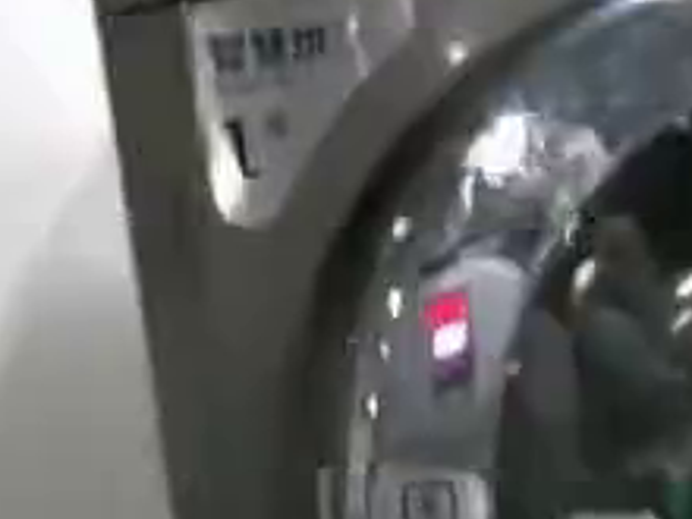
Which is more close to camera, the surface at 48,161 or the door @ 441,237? the door @ 441,237
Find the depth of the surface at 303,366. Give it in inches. 22.3 inches
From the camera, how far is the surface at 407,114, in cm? 58.3 centimeters
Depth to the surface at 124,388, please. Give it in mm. 1346 millimeters
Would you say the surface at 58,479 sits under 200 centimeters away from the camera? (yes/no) yes
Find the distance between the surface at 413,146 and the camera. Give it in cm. 58.2 centimeters
